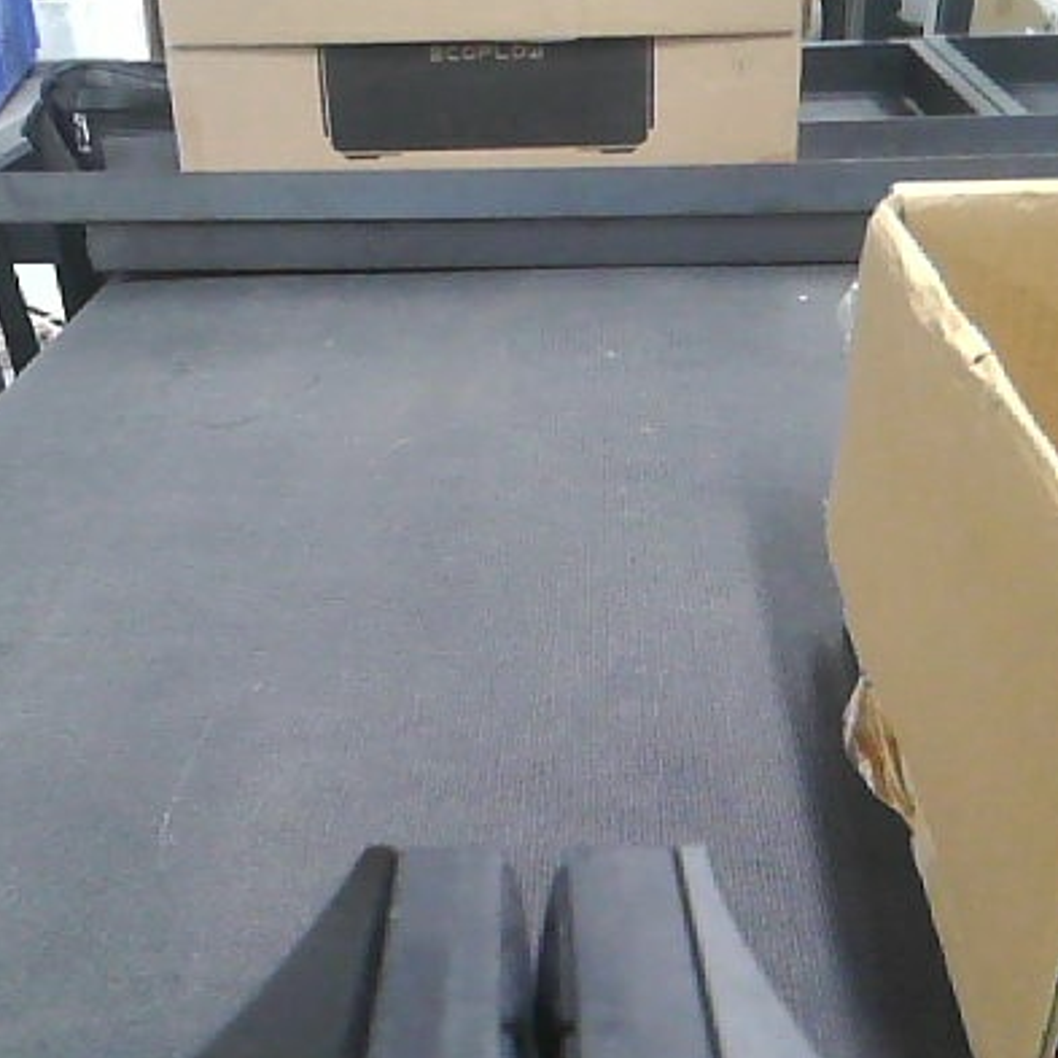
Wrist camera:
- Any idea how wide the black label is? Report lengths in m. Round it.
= 0.07
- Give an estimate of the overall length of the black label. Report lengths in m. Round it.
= 0.24
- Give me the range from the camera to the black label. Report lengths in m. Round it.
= 1.00
